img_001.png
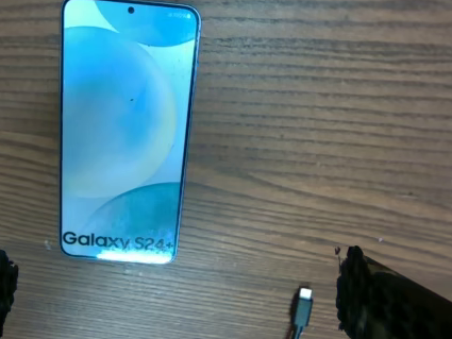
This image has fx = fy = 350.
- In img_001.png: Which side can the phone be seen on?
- Left
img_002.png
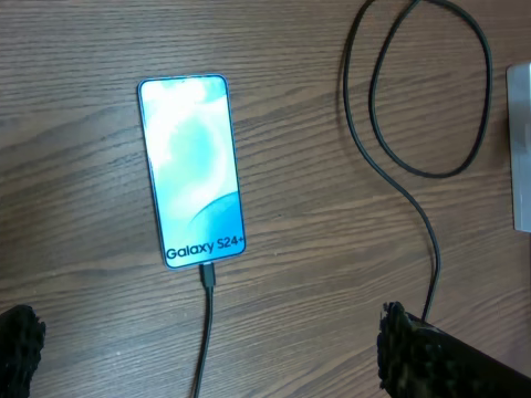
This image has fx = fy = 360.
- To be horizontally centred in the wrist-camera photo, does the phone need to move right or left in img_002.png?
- Right
